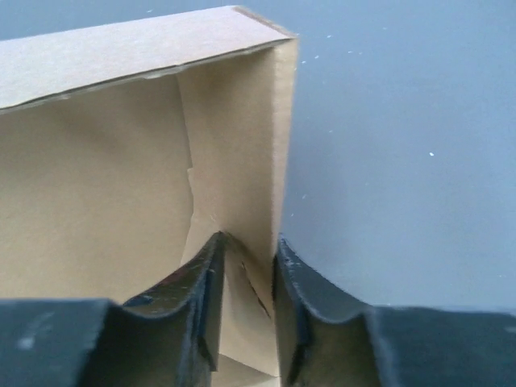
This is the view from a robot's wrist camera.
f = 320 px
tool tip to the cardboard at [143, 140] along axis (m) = 0.087
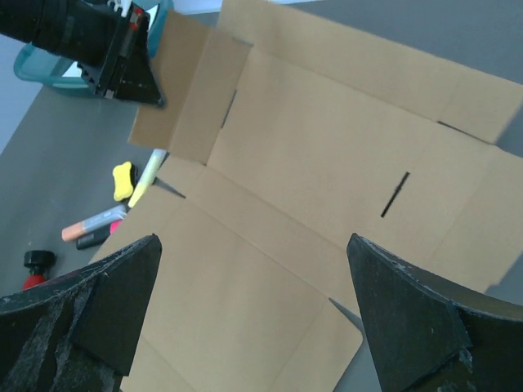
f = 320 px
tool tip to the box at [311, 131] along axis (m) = 0.247
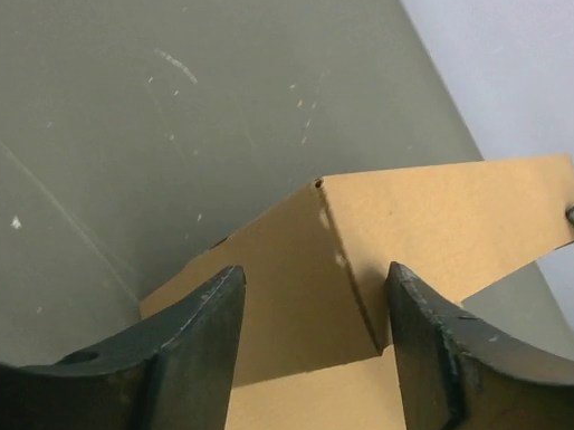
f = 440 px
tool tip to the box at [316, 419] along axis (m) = 0.011
